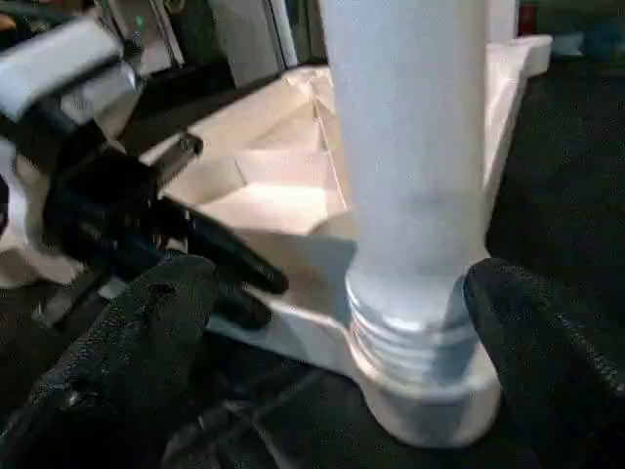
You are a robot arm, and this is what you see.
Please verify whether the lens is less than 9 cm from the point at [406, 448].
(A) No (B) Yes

A

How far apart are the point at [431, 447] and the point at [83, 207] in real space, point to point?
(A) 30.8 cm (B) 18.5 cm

B

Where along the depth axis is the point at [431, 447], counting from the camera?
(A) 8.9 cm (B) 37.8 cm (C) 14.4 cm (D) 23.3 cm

C

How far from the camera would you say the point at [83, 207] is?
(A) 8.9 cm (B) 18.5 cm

B

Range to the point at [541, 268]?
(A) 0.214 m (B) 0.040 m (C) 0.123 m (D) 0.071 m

A

